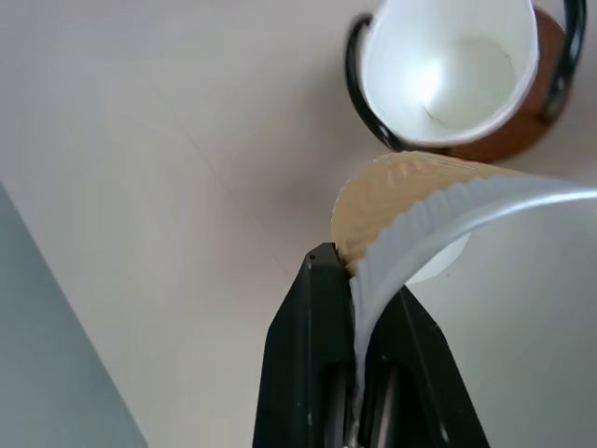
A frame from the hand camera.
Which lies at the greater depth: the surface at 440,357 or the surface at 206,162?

The surface at 206,162

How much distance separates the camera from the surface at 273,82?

314 millimetres

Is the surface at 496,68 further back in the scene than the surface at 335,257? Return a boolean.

True

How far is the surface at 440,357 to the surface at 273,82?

295 millimetres

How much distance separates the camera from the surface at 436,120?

247 millimetres

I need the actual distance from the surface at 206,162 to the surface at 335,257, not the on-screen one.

316 millimetres

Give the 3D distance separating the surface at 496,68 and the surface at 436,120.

46 millimetres

